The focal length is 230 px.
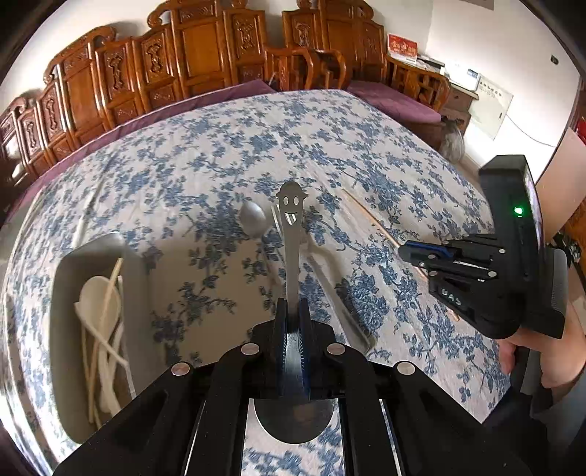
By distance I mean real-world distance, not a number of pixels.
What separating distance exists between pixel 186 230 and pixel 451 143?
178.6 centimetres

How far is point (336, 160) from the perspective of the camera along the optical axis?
0.335 m

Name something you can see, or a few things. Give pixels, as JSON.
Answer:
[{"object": "grey tray", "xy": [66, 278]}, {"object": "flat steel smiley-handled spoon", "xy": [292, 234]}]

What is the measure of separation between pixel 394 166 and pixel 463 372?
0.325 m

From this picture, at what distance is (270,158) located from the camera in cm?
33.3

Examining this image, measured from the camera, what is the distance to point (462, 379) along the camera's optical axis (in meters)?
0.154

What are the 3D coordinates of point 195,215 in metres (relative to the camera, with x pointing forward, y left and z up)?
(0.263, 0.123, 0.042)

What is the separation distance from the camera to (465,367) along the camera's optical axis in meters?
0.160

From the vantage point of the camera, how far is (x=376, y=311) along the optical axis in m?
0.201

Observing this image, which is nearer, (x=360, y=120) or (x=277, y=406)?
(x=277, y=406)

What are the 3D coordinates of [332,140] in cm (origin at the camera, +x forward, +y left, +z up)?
(37.4, -7.2, 19.9)

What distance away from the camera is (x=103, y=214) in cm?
26.8

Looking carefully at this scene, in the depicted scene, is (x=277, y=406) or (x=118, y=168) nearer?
(x=277, y=406)

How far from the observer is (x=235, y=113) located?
444mm

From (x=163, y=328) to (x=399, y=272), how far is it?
250mm

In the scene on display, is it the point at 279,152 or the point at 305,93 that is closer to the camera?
the point at 279,152

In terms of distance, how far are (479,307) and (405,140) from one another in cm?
41.9

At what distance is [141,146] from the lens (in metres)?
0.382
